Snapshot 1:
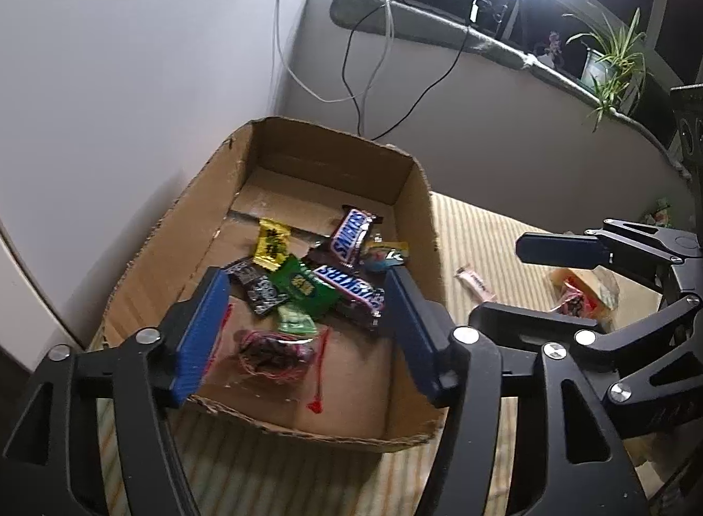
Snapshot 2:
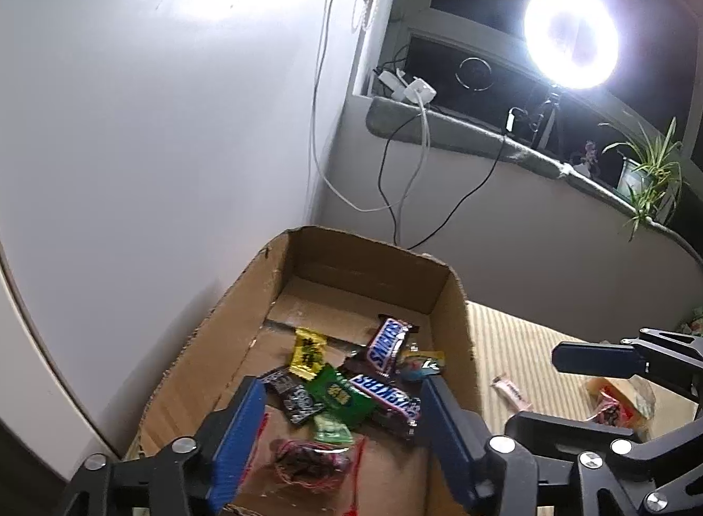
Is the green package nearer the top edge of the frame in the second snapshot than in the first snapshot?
no
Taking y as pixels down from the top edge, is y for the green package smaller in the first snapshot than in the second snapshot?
yes
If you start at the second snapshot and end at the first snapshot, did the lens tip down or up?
down
